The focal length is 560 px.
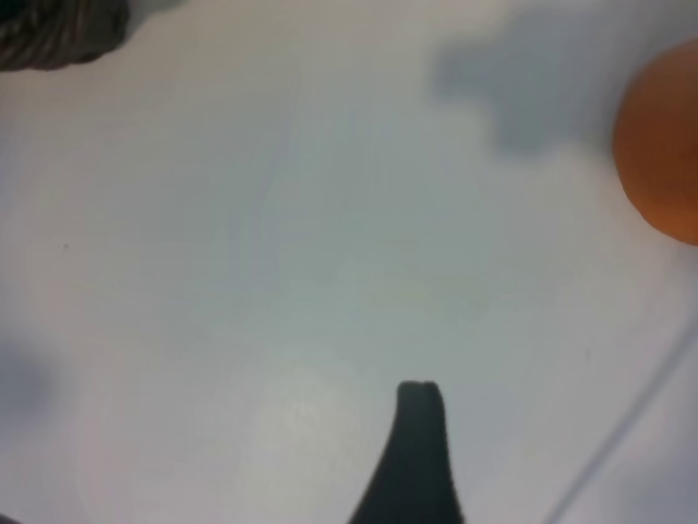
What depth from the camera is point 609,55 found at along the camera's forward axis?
20.5 cm

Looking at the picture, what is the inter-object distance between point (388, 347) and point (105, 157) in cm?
13.1

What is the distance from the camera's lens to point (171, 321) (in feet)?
0.704

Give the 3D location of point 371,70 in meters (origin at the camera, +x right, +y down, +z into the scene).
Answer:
(0.007, -0.067, 0.211)

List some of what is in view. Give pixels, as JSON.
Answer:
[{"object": "orange", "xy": [668, 143]}, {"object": "basket", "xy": [55, 26]}]

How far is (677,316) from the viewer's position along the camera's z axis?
0.202 m

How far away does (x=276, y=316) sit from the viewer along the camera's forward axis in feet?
0.694

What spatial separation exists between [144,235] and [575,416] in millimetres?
174

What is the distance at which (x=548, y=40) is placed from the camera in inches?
8.14

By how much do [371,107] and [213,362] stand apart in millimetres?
114

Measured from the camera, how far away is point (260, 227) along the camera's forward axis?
213 millimetres

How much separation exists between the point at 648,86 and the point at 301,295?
144 mm

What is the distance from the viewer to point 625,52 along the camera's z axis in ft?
0.672

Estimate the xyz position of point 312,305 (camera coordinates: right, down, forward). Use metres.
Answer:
(-0.015, 0.021, 0.211)

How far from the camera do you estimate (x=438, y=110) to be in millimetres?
209
